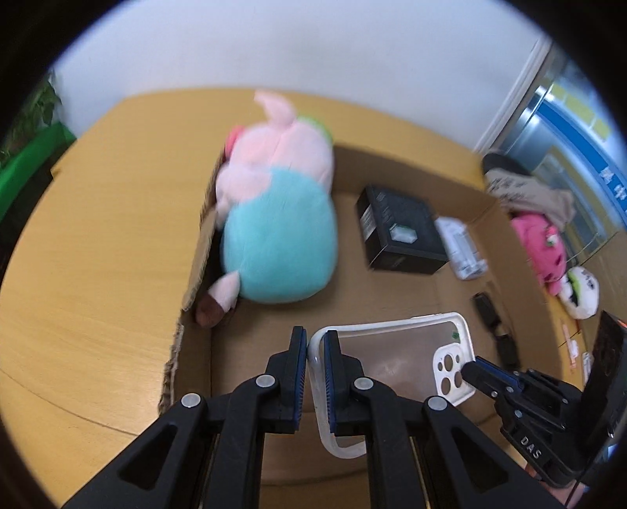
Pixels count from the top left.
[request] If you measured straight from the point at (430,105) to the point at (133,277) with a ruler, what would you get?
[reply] around 0.91m
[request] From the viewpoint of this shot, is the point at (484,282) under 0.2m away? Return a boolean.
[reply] false
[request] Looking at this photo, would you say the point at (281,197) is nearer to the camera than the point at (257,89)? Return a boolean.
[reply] true
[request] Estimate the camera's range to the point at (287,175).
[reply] around 0.16m
